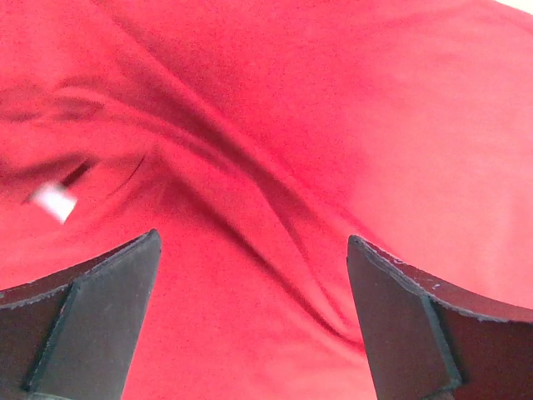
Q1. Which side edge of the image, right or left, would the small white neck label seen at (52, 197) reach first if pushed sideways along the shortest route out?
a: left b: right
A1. a

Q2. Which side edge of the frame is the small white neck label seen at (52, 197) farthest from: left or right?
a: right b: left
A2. a

